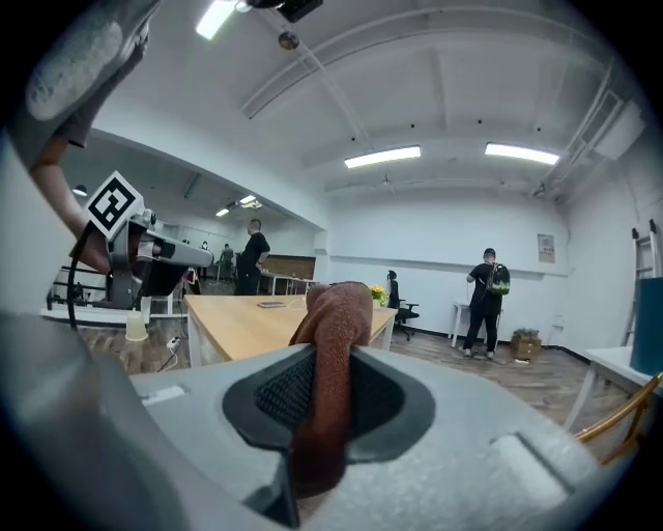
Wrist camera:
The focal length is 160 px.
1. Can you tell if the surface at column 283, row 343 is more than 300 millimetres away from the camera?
Yes.
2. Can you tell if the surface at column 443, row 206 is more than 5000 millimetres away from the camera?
No.
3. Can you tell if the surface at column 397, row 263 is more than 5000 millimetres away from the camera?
No.
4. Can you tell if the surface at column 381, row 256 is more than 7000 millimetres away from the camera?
No.
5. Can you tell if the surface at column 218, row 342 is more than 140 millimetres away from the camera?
Yes.
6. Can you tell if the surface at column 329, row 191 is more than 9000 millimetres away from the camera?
No.
